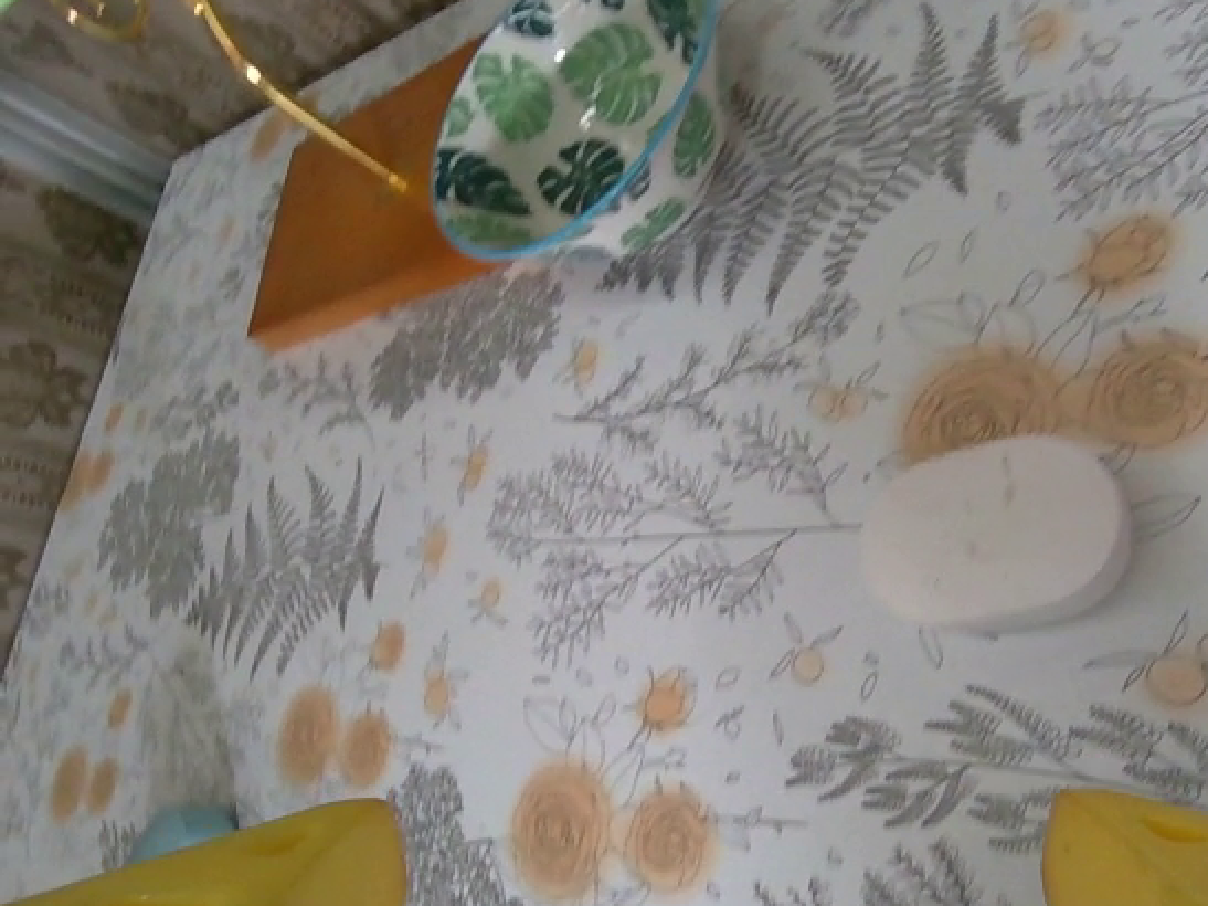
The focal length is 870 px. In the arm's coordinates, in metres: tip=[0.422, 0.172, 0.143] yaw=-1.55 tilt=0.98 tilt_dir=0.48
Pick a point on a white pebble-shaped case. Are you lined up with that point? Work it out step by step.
White pebble-shaped case: pixel (994, 533)
Going straight down, the gripper lands at: (1036, 849)
Error right in the image ≈ 0.008 m (as if seen from straight overhead; perspective puts the point's pixel left of the landing spot)
Error up in the image ≈ 0.065 m
Image right, in the arm's axes = (cos(yaw), sin(yaw)) = (cos(-1.55), sin(-1.55)) = (0.021, -1.000)
Image up, in the arm's axes = (-sin(yaw), cos(yaw)) = (1.000, 0.021)
Move = error right × image right + error up × image up = 0.008 × (0.021, -1.000) + 0.065 × (1.000, 0.021) = (0.065, -0.007) m
Target = tip + move = (0.422, 0.172) + (0.065, -0.007) = (0.487, 0.165) m
Length of the move = √(0.065² + (-0.007)²) = 0.065 m
Lined up (within 0.02 m)? 0.065 ≥ 0.02, so no
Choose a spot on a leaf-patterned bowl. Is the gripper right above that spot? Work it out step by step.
Leaf-patterned bowl: pixel (579, 102)
Going straight down, the gripper lands at: (1036, 849)
Error right in the image ≈ -0.120 m
Error up in the image ≈ 0.273 m
Image right, in the arm's axes = (cos(yaw), sin(yaw)) = (cos(-1.55), sin(-1.55)) = (0.021, -1.000)
Image up, in the arm's axes = (-sin(yaw), cos(yaw)) = (1.000, 0.021)
Move = error right × image right + error up × image up = -0.120 × (0.021, -1.000) + 0.273 × (1.000, 0.021) = (0.270, 0.126) m
Target = tip + move = (0.422, 0.172) + (0.270, 0.126) = (0.692, 0.298) m
Length of the move = √(0.270² + 0.126²) = 0.298 m
Lined up (within 0.02 m)? 0.298 ≥ 0.02, so no
